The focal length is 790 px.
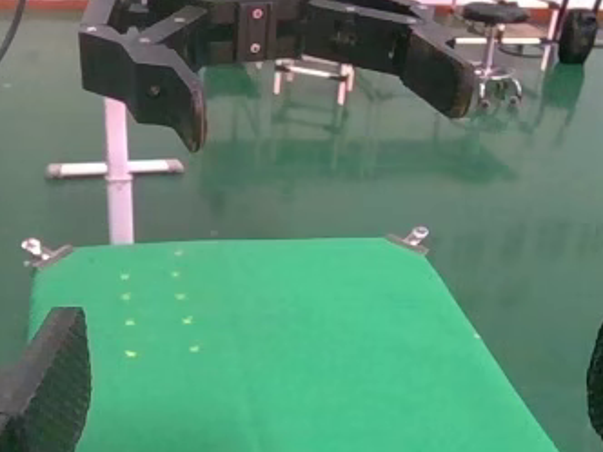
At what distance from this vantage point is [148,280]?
4.024ft

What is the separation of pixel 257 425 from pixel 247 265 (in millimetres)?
375

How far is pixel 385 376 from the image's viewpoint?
102.7 centimetres

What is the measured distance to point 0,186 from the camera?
3.164 m

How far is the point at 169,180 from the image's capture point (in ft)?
11.851

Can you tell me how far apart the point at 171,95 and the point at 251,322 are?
84.3 cm

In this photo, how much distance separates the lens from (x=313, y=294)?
1.197 metres

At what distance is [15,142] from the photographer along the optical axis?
3.570 metres

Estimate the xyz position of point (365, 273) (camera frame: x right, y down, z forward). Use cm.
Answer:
(10.2, 7.7, 125.9)

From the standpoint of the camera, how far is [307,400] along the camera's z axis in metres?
0.980

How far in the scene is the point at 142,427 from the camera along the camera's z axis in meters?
0.931

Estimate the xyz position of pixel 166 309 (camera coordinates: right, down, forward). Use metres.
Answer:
(-0.199, 0.124, 1.159)

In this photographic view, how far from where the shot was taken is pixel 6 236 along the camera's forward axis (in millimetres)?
2804

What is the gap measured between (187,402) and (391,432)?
0.254m

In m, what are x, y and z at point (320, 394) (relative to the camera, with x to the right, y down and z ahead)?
(0.024, 0.214, 0.990)
